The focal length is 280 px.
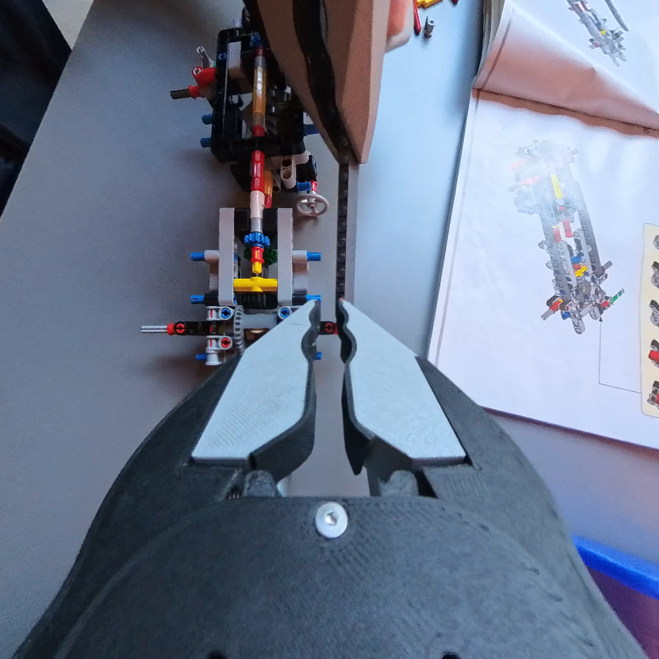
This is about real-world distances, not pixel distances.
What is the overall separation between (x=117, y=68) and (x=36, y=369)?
24.5 centimetres

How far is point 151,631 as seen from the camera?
0.04 m

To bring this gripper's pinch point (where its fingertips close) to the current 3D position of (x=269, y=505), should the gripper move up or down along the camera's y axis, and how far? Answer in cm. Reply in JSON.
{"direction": "down", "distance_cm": 4.7}

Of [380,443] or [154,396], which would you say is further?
[154,396]

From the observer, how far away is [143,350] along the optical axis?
7.16 inches

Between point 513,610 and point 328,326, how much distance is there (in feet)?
0.40

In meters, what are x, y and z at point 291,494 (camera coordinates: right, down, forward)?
(-0.023, 0.100, 0.168)

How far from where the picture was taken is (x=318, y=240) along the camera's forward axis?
0.20 m

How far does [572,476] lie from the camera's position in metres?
0.18

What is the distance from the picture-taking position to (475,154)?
22.0 cm

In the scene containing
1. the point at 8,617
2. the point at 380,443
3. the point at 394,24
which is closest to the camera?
the point at 380,443

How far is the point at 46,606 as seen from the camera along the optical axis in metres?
0.15

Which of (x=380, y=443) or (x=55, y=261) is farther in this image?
(x=55, y=261)

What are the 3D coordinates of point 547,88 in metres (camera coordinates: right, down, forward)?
(0.174, -0.193, 0.221)

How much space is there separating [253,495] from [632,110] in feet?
1.21

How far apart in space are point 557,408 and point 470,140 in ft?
0.69

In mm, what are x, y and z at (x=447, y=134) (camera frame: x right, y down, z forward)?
(97, -160, 228)

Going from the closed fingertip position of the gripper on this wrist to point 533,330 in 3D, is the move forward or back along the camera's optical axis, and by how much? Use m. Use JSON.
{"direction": "forward", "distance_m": 0.040}

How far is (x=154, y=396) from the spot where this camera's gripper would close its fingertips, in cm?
12.7

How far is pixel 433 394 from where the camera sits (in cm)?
8.1

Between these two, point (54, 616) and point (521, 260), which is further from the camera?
point (521, 260)

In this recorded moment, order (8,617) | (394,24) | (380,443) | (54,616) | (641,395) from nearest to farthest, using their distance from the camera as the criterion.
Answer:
(54,616), (380,443), (394,24), (8,617), (641,395)

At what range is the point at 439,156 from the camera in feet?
0.73

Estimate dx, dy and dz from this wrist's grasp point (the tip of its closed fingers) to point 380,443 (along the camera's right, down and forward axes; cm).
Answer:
(1.3, 4.2, -8.5)

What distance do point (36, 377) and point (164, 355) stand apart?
0.260ft

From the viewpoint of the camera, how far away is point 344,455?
174mm

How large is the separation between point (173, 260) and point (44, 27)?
21.6cm
